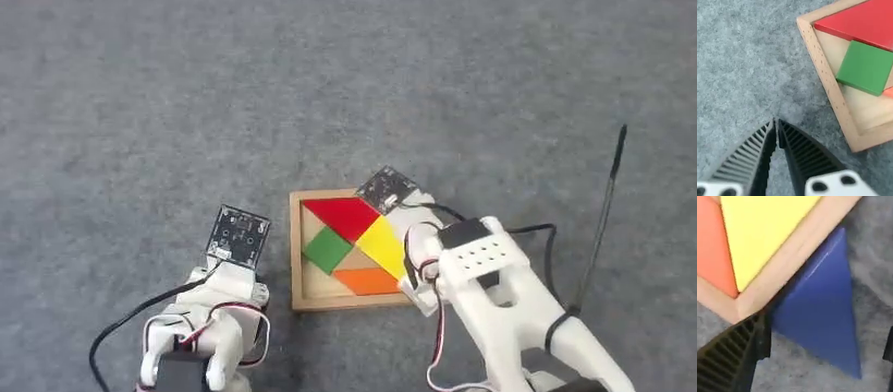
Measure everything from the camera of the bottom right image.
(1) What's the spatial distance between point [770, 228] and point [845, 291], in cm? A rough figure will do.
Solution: Just about 4 cm.
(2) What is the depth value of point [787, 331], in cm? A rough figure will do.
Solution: Somewhere near 12 cm.
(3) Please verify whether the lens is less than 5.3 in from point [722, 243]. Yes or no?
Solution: yes
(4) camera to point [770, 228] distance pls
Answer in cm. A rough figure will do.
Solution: Somewhere near 10 cm.
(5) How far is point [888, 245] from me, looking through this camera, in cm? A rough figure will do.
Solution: It's 12 cm away.
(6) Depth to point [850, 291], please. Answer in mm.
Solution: Roughly 118 mm.
